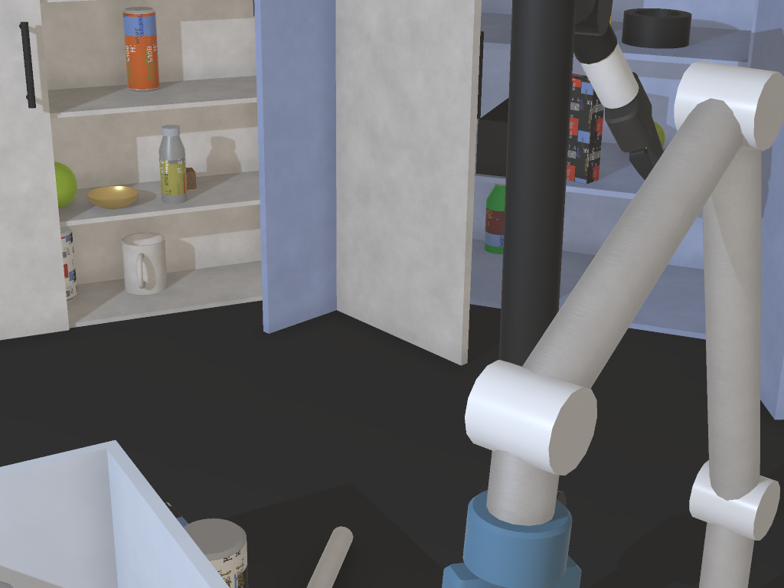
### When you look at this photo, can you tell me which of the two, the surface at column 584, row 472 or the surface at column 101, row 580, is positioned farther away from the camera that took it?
The surface at column 584, row 472

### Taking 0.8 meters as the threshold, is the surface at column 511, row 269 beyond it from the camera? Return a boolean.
True

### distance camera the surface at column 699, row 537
1.44 meters

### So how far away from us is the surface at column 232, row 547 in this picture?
1.21 meters

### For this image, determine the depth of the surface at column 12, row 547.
1.15 meters

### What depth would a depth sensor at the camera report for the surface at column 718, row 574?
1.21 meters

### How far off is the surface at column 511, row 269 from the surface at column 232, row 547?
0.41 meters

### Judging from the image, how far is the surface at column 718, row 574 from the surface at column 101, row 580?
0.62 meters

